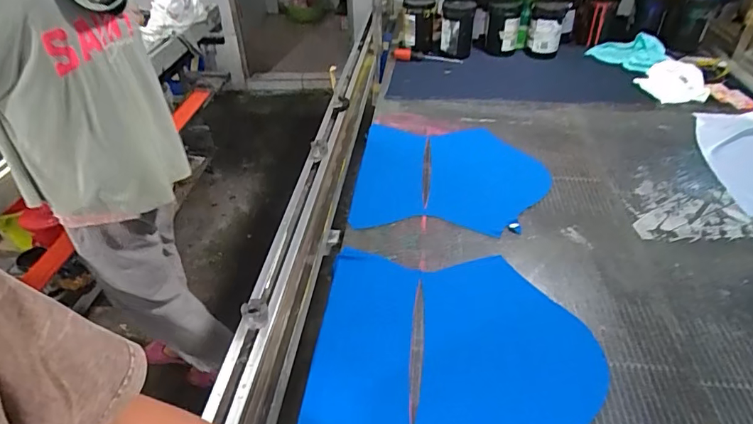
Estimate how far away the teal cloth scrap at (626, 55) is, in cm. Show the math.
Opposite edges: (585, 55), (655, 37)
Real span ≈ 20.5 cm
Span in pixels = √((655 - 585)² + (55 - 37)²) = 72 px
Focal length ≈ 470 px
Distance = focal length × real span / span in pixels = 470 × 20.5 / 72 = 133.8 cm
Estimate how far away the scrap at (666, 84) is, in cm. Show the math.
Opposite edges: (633, 83), (704, 78)
Real span ≈ 18.2 cm
Span in pixels = √((704 - 633)² + (83 - 78)²) = 71 px
Distance = focal length × real span / span in pixels = 470 × 18.2 / 71 = 120.5 cm
